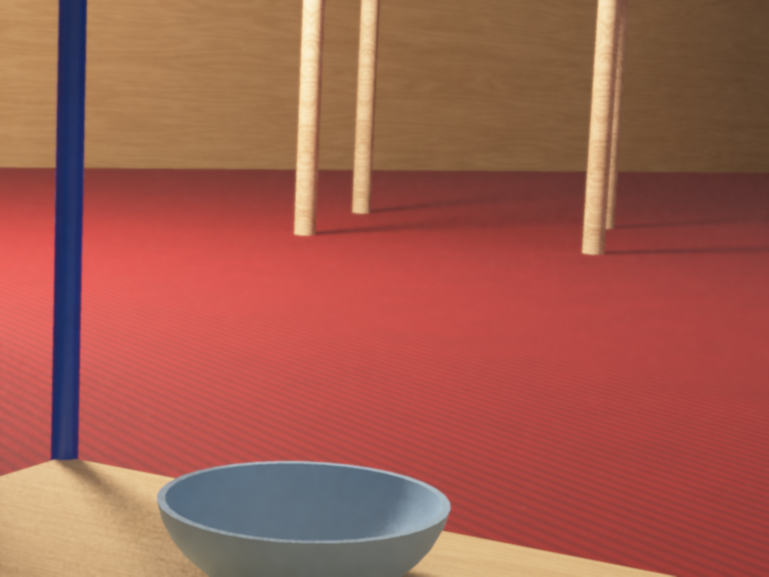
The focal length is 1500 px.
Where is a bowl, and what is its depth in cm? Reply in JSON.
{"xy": [302, 515], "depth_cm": 60.8}
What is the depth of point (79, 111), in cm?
70.7
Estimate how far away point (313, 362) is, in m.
1.09
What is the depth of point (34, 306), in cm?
128.7
